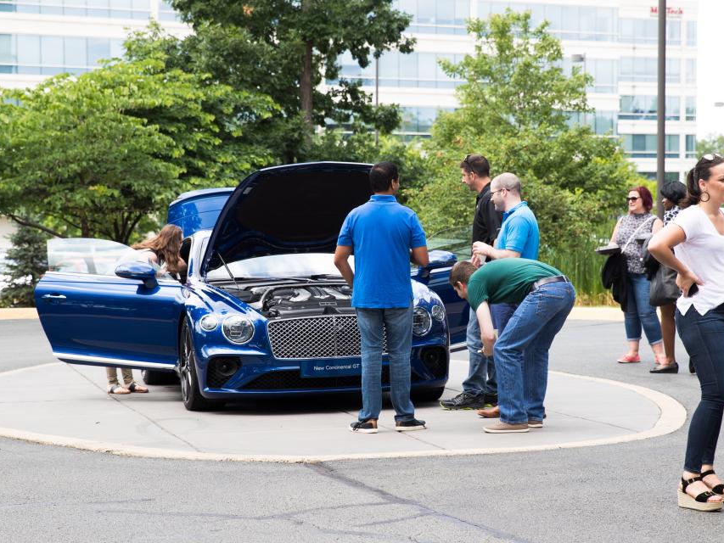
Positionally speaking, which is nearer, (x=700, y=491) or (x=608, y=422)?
(x=700, y=491)

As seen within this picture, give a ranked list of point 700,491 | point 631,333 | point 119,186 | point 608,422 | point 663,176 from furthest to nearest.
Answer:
1. point 119,186
2. point 663,176
3. point 631,333
4. point 608,422
5. point 700,491

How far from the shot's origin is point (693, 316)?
5.65 m

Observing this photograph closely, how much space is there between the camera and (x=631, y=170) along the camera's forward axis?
52.5 m

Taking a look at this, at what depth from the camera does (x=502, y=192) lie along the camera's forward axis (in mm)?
8005

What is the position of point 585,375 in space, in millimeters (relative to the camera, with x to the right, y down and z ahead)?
(2212, 1030, 11619)

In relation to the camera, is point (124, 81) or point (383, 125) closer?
point (124, 81)

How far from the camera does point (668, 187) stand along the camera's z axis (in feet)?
34.8

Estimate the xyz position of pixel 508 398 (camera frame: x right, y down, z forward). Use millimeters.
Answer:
(974, 842, 7779)

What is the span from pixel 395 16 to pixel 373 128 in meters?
5.57

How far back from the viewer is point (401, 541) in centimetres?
494

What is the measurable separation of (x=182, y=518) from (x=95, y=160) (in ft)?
72.9

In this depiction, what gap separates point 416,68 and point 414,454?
6391cm

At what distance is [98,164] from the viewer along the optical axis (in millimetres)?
26750

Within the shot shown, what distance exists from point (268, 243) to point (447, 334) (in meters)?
1.91

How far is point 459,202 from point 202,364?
20195mm

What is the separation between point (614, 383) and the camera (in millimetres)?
10650

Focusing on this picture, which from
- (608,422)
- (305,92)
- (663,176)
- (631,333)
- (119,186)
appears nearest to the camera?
(608,422)

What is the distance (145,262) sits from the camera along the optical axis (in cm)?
947

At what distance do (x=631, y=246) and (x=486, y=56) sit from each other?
92.4ft

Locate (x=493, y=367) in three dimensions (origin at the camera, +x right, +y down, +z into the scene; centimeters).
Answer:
(103, 76, 919)

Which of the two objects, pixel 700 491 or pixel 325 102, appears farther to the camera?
pixel 325 102

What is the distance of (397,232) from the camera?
7765 mm
